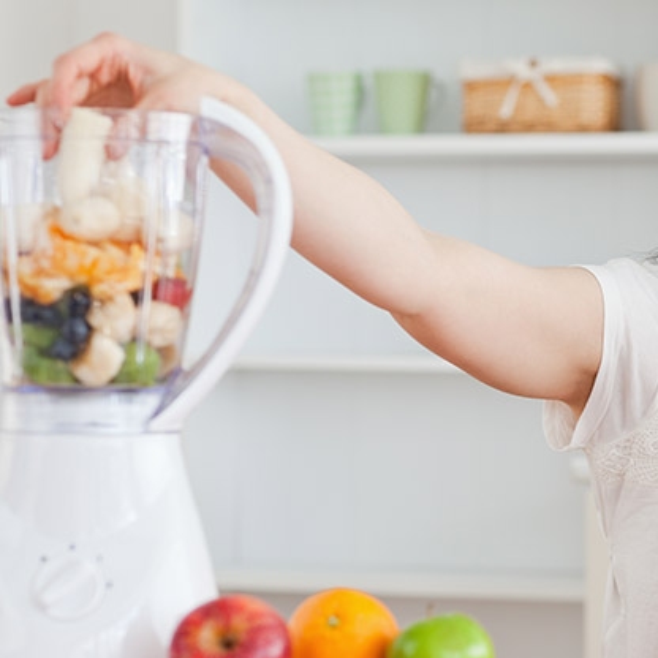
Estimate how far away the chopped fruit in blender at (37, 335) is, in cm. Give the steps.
Edges: (21, 325), (57, 336)
Actual span: about 2.4 cm
Span in the image = sqrt((57 - 21)^2 + (336 - 325)^2) = 38 px
Focal length: about 2620 px
Distance = focal length * actual span / span in the image = 2620 * 2.4 / 38 = 165.5 cm
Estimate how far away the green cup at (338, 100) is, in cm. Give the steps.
Edges: (334, 71), (334, 136)
Actual span: about 10.6 cm
Span in the image = 136 - 71 = 65 px
Distance = focal length * actual span / span in the image = 2620 * 10.6 / 65 = 427.3 cm
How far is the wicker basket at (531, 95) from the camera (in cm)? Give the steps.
Edges: (462, 94), (620, 94)
Actual span: about 24.7 cm
Span in the image = 620 - 462 = 158 px
Distance = focal length * actual span / span in the image = 2620 * 24.7 / 158 = 409.6 cm
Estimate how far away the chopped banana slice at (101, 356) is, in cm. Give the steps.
Edges: (114, 340), (82, 384)
Actual span: about 3.4 cm
Span in the image = sqrt((114 - 82)^2 + (384 - 340)^2) = 54 px
Distance = focal length * actual span / span in the image = 2620 * 3.4 / 54 = 165.0 cm
